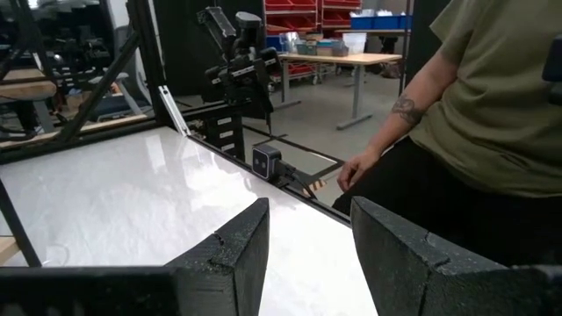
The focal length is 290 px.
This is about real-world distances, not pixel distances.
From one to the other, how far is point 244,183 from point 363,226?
37.6cm

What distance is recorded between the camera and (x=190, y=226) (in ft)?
1.156

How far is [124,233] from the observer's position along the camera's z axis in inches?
13.32

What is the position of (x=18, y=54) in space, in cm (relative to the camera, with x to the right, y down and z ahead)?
(-152.6, -61.1, 162.5)

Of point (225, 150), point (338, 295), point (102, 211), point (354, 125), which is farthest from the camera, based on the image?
point (354, 125)

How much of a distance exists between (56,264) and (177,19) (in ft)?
9.368

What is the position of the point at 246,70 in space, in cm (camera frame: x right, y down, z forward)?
(-9.0, -21.7, 68.4)

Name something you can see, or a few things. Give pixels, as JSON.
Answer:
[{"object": "olive shirt", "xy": [492, 104]}]

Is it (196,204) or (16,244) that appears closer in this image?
(16,244)

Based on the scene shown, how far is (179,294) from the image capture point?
0.036m

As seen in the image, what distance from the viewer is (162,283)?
35mm

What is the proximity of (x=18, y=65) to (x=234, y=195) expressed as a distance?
1.978 metres

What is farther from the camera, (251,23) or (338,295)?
(251,23)

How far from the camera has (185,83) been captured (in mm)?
2871

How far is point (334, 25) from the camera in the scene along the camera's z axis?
3780 millimetres

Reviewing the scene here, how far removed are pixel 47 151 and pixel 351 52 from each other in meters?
2.457

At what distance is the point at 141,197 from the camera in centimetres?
41.3

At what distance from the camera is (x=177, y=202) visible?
0.403 metres
